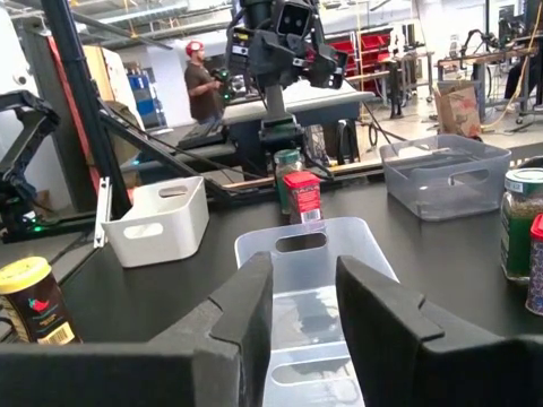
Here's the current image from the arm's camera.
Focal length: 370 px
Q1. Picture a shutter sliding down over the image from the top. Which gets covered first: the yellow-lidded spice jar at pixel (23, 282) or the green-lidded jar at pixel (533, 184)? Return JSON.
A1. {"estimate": "the green-lidded jar"}

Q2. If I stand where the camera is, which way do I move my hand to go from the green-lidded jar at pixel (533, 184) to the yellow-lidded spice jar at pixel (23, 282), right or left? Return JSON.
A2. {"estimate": "left"}

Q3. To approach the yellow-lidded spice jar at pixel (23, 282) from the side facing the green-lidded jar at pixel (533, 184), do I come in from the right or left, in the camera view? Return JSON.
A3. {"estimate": "right"}

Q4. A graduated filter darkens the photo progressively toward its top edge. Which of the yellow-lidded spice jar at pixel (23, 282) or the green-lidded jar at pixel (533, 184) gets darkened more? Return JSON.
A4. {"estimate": "the green-lidded jar"}

